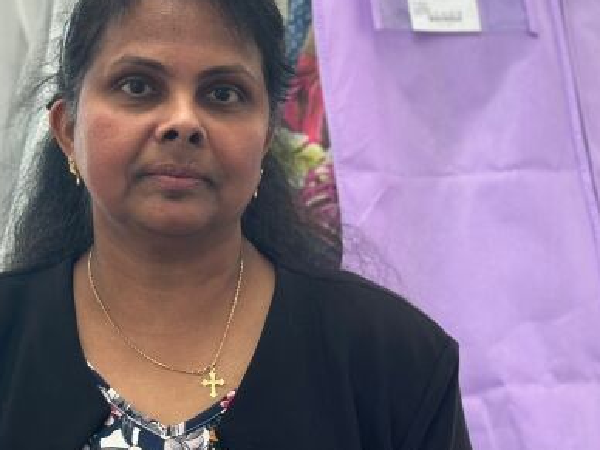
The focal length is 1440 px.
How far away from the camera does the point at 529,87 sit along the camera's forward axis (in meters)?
1.64

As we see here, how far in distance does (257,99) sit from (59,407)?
0.97ft

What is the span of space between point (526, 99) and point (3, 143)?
2.11ft

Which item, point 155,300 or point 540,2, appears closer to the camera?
point 155,300

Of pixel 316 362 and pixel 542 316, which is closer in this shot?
pixel 316 362

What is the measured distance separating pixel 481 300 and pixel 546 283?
3.0 inches

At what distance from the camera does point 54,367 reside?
3.79 ft

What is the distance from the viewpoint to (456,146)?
63.5 inches

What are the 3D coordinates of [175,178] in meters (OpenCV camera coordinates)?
(-0.10, -0.04, 1.12)

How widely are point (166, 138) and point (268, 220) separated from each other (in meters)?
0.21

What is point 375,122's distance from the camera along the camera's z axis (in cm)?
156

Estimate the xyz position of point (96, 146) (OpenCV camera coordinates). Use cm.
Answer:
(-16, -6, 114)

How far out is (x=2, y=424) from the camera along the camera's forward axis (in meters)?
1.13

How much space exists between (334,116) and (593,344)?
0.37 m

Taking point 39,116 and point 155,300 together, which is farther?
point 39,116

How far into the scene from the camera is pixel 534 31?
1658 millimetres

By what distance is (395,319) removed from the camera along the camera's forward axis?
1.21 meters

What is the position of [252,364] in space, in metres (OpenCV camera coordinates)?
(-0.04, 0.11, 1.17)

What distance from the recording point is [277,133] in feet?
4.46

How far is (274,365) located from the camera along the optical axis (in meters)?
1.17

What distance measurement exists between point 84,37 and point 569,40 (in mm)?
698
